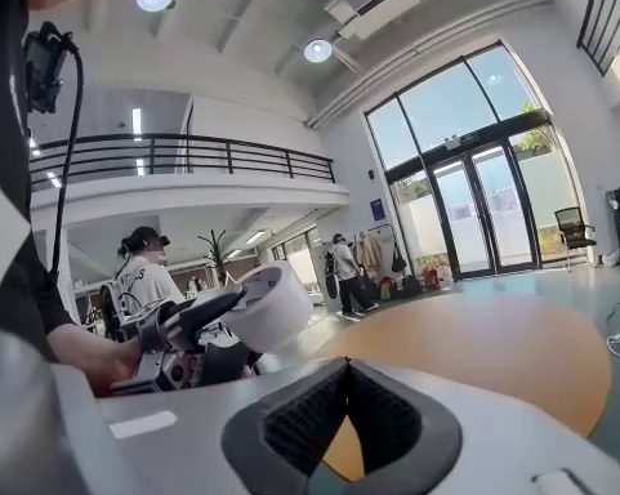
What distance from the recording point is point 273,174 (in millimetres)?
4131

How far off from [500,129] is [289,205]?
4289 millimetres

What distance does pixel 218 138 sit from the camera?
357.4cm

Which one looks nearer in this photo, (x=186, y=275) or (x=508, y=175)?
(x=508, y=175)

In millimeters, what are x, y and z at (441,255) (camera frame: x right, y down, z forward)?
(2644, 132, 3367)

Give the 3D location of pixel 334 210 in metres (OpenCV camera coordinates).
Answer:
(0.631, -0.982, 5.117)

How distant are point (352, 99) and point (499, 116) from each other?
126.85 inches

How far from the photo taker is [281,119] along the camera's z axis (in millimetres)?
4644

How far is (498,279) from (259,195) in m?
4.518

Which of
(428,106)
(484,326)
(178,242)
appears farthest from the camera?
(178,242)

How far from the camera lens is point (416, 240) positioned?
3765mm

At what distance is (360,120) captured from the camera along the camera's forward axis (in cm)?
419.6

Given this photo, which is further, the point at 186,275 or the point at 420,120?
the point at 186,275

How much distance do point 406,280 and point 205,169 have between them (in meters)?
4.305

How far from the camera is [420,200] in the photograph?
3612 mm

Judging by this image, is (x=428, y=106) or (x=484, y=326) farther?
(x=428, y=106)

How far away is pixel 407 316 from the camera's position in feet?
2.662

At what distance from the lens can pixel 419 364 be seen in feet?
1.462

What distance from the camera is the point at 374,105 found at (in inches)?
161.39

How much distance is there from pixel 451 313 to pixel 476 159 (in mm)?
3690

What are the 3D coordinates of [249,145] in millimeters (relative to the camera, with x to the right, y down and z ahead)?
(-1296, -2108, 3863)

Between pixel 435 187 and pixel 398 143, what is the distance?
1.337 m

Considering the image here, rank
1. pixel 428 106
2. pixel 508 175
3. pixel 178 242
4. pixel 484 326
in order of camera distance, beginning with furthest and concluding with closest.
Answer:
1. pixel 178 242
2. pixel 428 106
3. pixel 508 175
4. pixel 484 326
